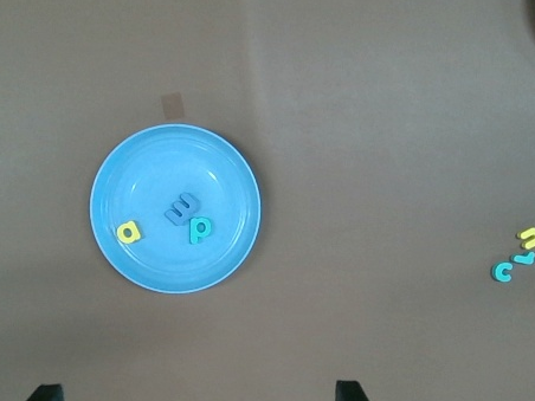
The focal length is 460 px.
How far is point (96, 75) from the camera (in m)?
0.54
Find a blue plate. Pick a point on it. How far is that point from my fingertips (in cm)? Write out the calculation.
Where the fingertips would meet: pixel (202, 391), depth: about 16.4 cm
Blue plate: pixel (168, 168), depth: about 54.7 cm
Forward = object depth - fingertip depth = 54.7 - 16.4 = 38.3 cm
Right of the fingertips: about -6.4 cm
Down from the fingertips: about -12.1 cm
Distance = sqrt(forward^2 + right^2 + down^2) = sqrt(38.3^2 + (-6.4)^2 + (-12.1)^2) = 40.7 cm
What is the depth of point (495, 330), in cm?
58.8
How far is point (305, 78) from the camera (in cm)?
54.8
